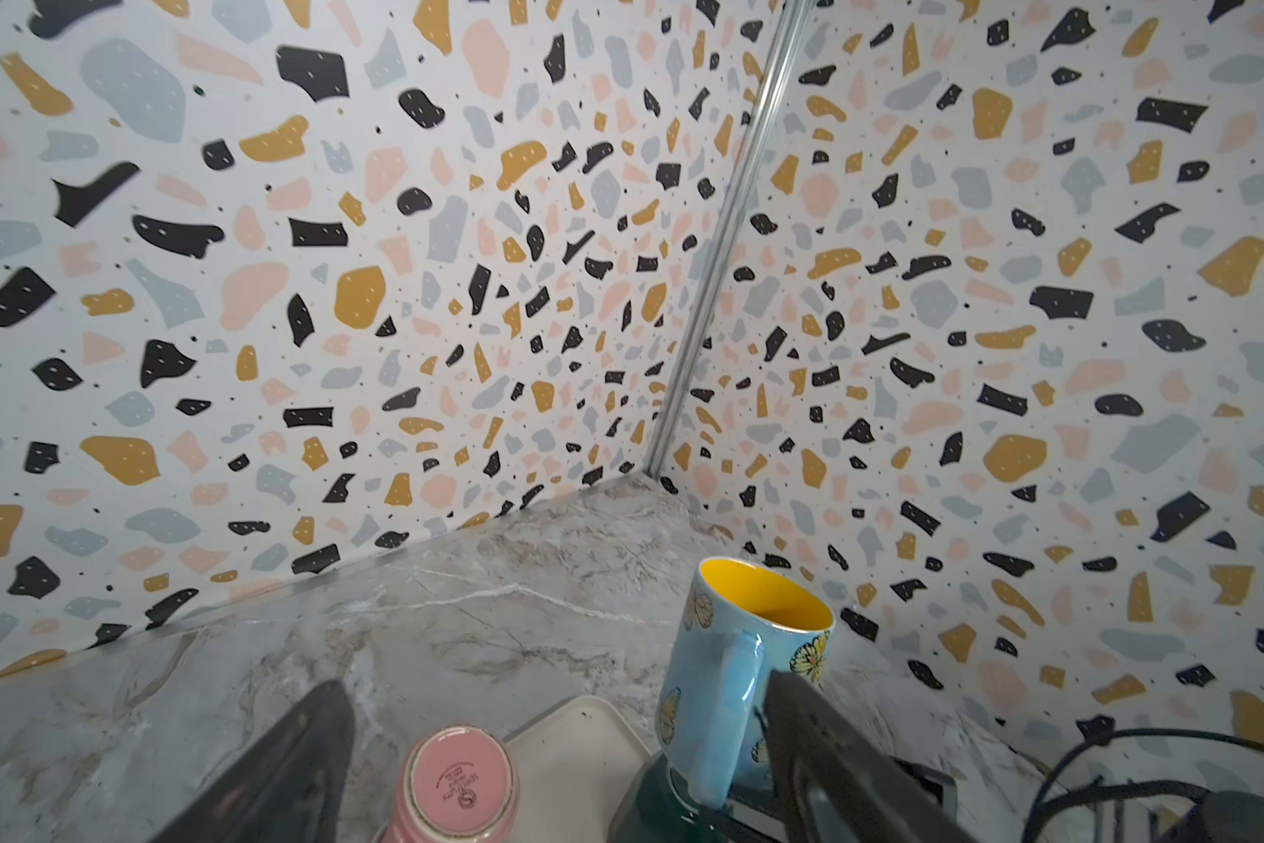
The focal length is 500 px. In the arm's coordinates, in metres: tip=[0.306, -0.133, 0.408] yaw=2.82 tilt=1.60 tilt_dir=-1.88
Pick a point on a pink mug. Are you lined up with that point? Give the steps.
Pink mug: at (457, 794)
Spot straight below the gripper: below the picture
Offset right in the picture ≈ -0.013 m
Offset up in the picture ≈ 0.149 m
Picture right, in the arm's axes = (cos(yaw), sin(yaw)) = (cos(2.82), sin(2.82)) = (-0.949, 0.316)
Picture up, in the arm's axes = (-sin(yaw), cos(yaw)) = (-0.316, -0.949)
Move = offset right × picture right + offset up × picture up = -0.013 × (-0.949, 0.316) + 0.149 × (-0.316, -0.949) = (-0.035, -0.146) m
New position = tip + move = (0.306, -0.133) + (-0.035, -0.146) = (0.271, -0.279) m
Length of the move = √((-0.035)² + (-0.146)²) = 0.150 m
Lined up (within 0.02 m)? 0.150 ≥ 0.02, so no
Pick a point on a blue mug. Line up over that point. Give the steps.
Blue mug: at (758, 624)
Spot straight below the gripper: below the picture
Offset right in the picture ≈ 0.136 m
Offset up in the picture ≈ 0.143 m
Picture right, in the arm's axes = (cos(yaw), sin(yaw)) = (cos(2.82), sin(2.82)) = (-0.949, 0.316)
Picture up, in the arm's axes = (-sin(yaw), cos(yaw)) = (-0.316, -0.949)
Move = offset right × picture right + offset up × picture up = 0.136 × (-0.949, 0.316) + 0.143 × (-0.316, -0.949) = (-0.174, -0.093) m
New position = tip + move = (0.306, -0.133) + (-0.174, -0.093) = (0.132, -0.226) m
Length of the move = √((-0.174)² + (-0.093)²) = 0.197 m
Already lined up (within 0.02 m)? 0.197 ≥ 0.02, so no
